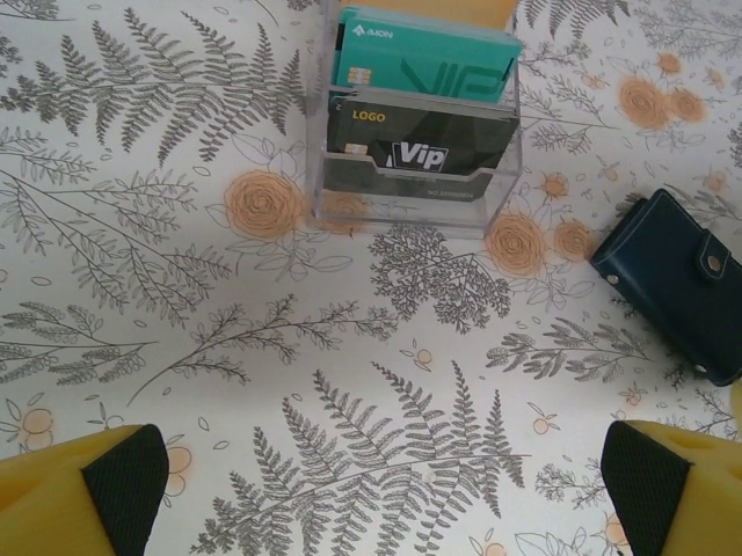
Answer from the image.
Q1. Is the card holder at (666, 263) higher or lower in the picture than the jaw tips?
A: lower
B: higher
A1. B

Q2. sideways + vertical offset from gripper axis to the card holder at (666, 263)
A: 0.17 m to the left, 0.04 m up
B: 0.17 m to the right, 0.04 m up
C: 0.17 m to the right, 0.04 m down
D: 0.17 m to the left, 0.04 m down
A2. C

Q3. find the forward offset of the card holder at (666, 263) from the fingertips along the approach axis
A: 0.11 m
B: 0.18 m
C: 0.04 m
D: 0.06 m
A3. B

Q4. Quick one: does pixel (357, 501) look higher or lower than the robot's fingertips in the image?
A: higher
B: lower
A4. B

